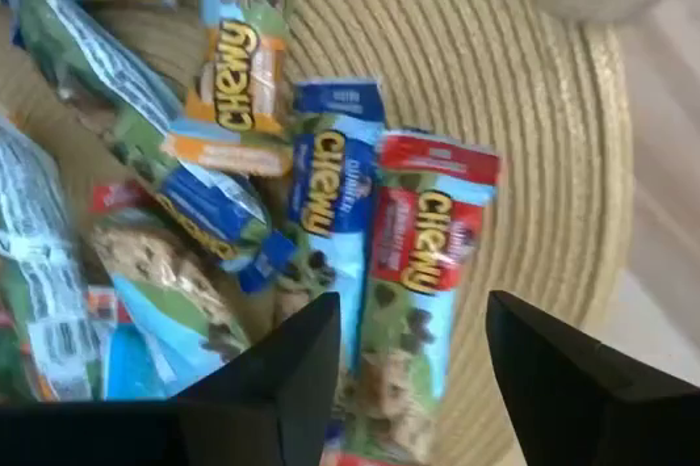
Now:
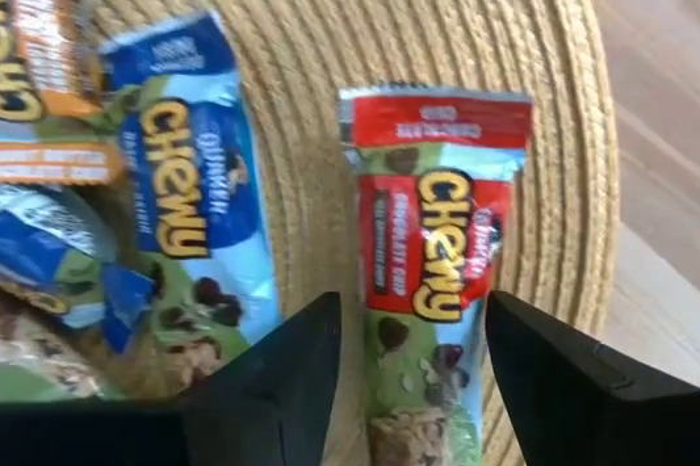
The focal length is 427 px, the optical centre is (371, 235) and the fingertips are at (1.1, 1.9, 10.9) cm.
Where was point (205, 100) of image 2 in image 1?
[358, 138]
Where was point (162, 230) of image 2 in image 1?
[305, 212]
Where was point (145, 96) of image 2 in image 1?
[320, 124]
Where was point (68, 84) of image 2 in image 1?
[272, 111]
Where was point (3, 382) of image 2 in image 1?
[173, 305]
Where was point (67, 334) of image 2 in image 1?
[218, 275]
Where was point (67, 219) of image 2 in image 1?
[248, 197]
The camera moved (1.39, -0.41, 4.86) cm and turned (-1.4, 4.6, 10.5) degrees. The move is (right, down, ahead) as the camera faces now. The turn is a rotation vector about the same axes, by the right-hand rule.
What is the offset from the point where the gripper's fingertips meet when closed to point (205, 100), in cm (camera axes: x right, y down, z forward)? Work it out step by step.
In image 1: (358, 138)
Lens distortion: small
With the camera's turn undone = (358, 138) rotated by (1.4, -4.6, -10.5) degrees = (305, 133)
Disparity in x = 305 - 205 = 100 px
Pixels from centre = 305 - 371 = -66 px
Depth = (focal length × move right - pixels from centre × move ahead) / disparity = (427 × 1.39 - (-66) × 4.86) / 100 = (593.53 - (-320.76)) / 100 = 914.29 / 100 = 9.1 cm
Right of the camera = (x - centre x) × depth / focal length = (205 - 371) × 9.1 / 427 = -3.5 cm
Down from the camera = (y - centre y) × depth / focal length = (100 - 235) × 9.1 / 427 = -2.9 cm
Offset = (right, down, depth) - fingertips = (-3.5, -2.9, 9.1) - (1.1, 1.9, 10.9) = (-4.6, -4.8, -1.8) cm
Between the fingers? no
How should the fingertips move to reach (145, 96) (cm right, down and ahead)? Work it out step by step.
In image 1: (320, 124)
Lens distortion: small
With the camera's turn undone = (320, 124) rotated by (1.4, -4.6, -10.5) degrees = (264, 126)
Disparity in x = 264 - 145 = 119 px
Pixels from centre = 264 - 371 = -107 px
Depth = (focal length × move right - pixels from centre × move ahead) / disparity = (427 × 1.39 - (-107) × 4.86) / 119 = (593.53 - (-520.02)) / 119 = 1113.55 / 119 = 9.4 cm
Right of the camera = (x - centre x) × depth / focal length = (145 - 371) × 9.4 / 427 = -5.0 cm
Down from the camera = (y - centre y) × depth / focal length = (96 - 235) × 9.4 / 427 = -3.1 cm
Offset = (right, down, depth) - fingertips = (-5.0, -3.1, 9.4) - (1.1, 1.9, 10.9) = (-6.1, -5.0, -1.5) cm
Between the fingers? no
